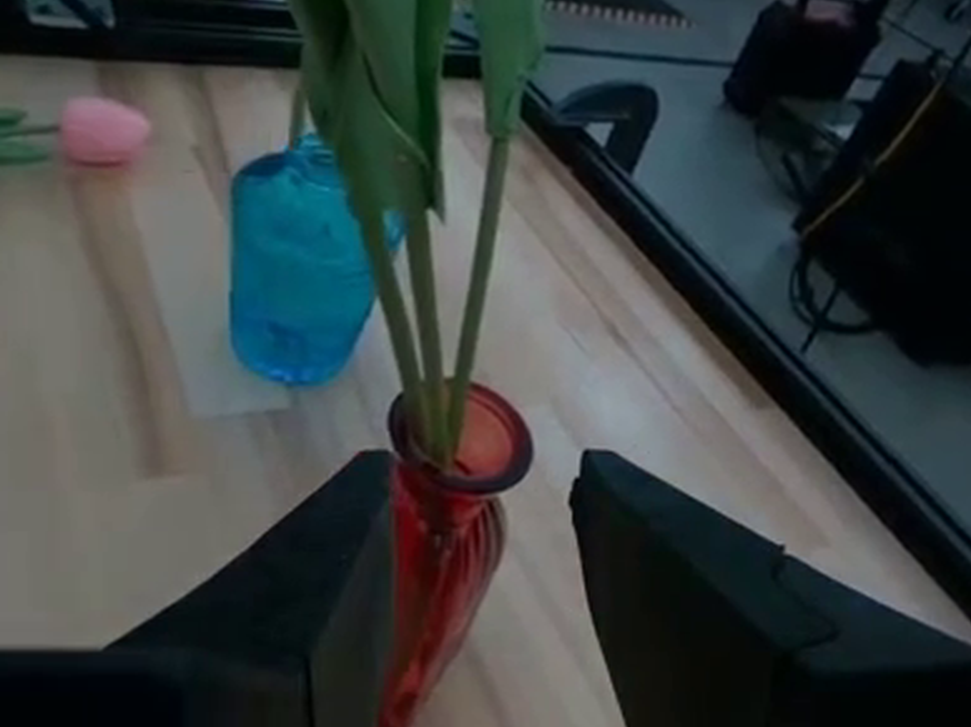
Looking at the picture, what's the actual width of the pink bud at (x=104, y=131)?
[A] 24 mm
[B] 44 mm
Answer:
B
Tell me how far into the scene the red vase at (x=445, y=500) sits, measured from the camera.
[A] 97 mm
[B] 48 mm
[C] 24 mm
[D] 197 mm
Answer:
D
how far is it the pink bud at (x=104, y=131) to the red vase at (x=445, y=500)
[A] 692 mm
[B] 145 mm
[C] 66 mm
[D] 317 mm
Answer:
D
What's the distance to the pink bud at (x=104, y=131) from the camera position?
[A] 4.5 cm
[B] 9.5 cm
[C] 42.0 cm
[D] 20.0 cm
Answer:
C
